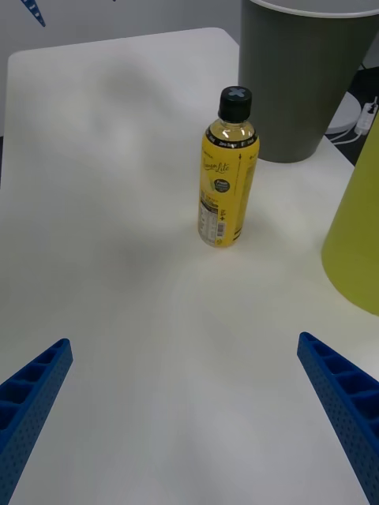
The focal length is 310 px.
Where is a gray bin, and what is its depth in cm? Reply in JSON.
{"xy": [303, 80], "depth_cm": 42.2}
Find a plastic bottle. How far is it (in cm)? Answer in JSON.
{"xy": [227, 171], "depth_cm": 33.4}
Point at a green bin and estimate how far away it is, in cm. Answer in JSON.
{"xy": [358, 245], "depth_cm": 34.3}
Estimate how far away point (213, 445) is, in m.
0.302
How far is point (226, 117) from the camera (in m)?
0.305
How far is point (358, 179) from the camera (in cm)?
32.1
